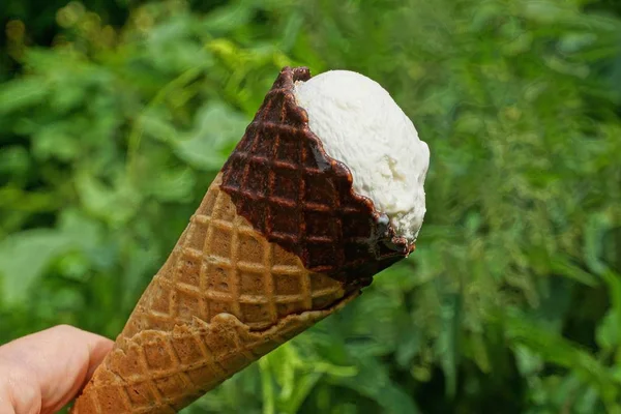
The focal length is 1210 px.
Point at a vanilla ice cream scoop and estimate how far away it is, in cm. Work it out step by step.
Position in the image: (371, 143)
Opposite edges: (321, 75), (422, 219)
Size in the image = sqrt((422 - 321)**2 + (219 - 75)**2) = 176 px
True size ~ 5.5 cm
Distance = focal length * true size / size in the image = 1210 * 5.5 / 176 = 37.8 cm
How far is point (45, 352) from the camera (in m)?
0.47
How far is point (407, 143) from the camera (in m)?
0.38
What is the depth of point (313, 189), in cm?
37.1
